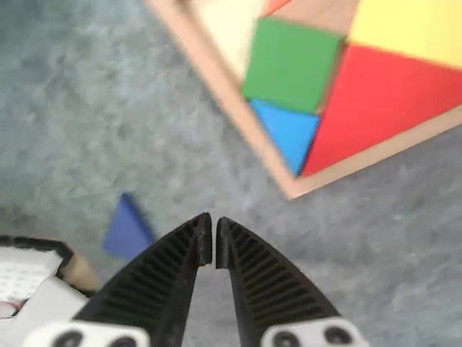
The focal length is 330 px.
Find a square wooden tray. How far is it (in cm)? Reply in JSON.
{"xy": [186, 32], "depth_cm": 14.6}
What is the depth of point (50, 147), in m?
0.190
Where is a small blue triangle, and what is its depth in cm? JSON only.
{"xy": [128, 236], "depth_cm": 20.8}
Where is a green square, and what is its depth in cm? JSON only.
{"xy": [294, 56], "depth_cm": 14.4}
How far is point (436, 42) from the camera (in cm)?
13.5
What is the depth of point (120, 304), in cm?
8.2
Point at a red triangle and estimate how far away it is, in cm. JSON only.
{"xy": [385, 93], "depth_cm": 14.8}
